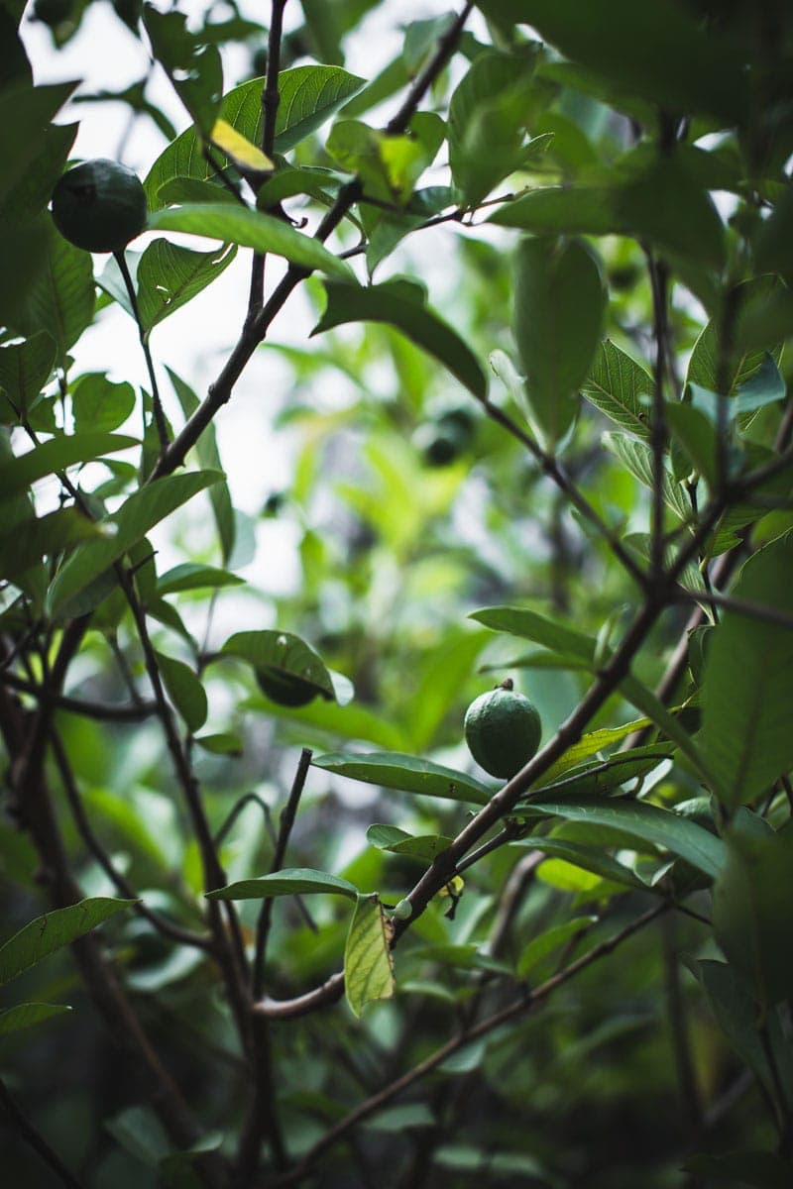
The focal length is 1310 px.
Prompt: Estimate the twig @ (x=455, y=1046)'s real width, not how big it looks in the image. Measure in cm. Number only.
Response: 0.5

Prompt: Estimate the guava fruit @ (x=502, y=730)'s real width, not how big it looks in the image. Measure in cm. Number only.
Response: 3.1

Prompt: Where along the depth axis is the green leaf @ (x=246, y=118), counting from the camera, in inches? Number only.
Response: 21.2

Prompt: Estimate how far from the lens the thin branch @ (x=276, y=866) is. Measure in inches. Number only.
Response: 22.8

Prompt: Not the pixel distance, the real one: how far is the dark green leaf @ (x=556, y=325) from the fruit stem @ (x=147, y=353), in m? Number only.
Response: 0.180

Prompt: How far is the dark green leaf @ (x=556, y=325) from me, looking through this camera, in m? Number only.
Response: 0.449

